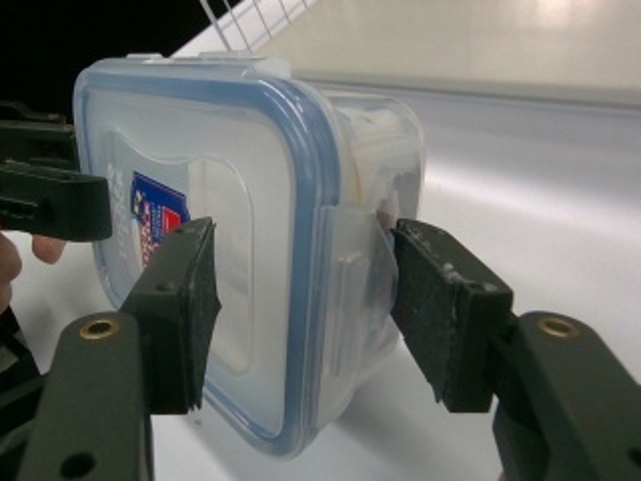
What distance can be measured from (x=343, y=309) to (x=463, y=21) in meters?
0.27

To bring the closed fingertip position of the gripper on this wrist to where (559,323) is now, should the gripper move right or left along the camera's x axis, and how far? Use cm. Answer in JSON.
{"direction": "right", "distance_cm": 4.0}

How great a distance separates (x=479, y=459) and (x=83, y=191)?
14.9cm

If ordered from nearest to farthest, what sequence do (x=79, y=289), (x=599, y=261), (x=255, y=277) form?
(x=255, y=277) → (x=599, y=261) → (x=79, y=289)

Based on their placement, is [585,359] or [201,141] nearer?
[585,359]

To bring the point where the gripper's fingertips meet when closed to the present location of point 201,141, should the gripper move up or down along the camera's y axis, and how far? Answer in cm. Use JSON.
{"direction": "up", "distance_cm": 3.3}

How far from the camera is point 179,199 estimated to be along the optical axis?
12.0cm

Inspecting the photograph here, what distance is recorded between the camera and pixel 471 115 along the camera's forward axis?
9.57 inches

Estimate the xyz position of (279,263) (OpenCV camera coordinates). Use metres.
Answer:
(-0.009, 0.005, 0.092)

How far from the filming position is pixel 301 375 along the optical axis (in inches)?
3.67

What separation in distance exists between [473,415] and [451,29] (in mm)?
248

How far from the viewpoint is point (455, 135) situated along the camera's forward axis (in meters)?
0.24

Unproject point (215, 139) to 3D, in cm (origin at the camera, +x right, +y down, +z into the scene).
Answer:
(-2.5, -2.4, 10.0)

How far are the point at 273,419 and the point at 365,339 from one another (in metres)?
0.03

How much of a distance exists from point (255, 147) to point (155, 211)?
0.198ft

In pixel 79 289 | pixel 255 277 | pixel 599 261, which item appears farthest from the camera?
pixel 79 289

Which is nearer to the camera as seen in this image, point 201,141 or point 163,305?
point 163,305

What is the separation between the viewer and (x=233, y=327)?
112 millimetres

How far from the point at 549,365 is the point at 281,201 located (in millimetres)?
54

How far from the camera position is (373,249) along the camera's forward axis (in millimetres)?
96

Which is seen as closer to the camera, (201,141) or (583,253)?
(201,141)

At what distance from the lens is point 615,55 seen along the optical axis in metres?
0.22

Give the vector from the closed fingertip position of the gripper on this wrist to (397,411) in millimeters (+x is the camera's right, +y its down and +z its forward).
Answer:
(28, 51, 41)

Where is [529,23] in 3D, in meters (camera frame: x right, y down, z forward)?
(0.121, -0.127, 0.266)

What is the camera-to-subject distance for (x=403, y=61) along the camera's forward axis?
0.29m

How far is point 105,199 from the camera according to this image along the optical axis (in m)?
0.14

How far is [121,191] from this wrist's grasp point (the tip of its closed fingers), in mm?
88
